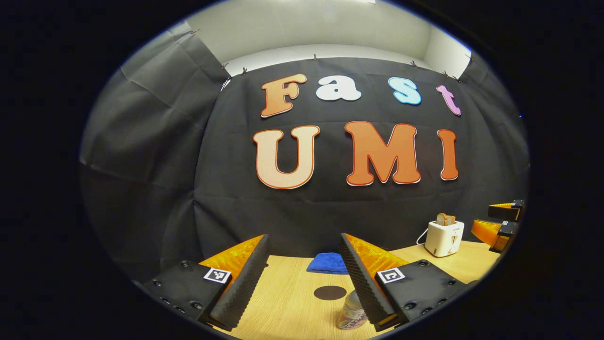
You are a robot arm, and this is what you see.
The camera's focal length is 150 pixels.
> Depth-wise, the spot at column 199, row 202 or the spot at column 423, row 203: which comes first? Reply in plain English.
Depth-wise, of the spot at column 199, row 202 and the spot at column 423, row 203, the nearer is the spot at column 423, row 203.
> What's the distance from my viewpoint to the spot at column 332, row 256? Reply in plain English.
The estimated depth of the spot at column 332, row 256 from the camera is 453mm.
> Is the spot at column 364, row 134 less than 900mm away from where the picture was taken?
Yes
> depth of the spot at column 302, row 186
Reply in plain English.
From the viewpoint of this photo, the spot at column 302, row 186 is 514mm away.
> What is the depth value of the spot at column 185, row 118? Reply in plain English.
The distance from the camera to the spot at column 185, row 118 is 498mm.
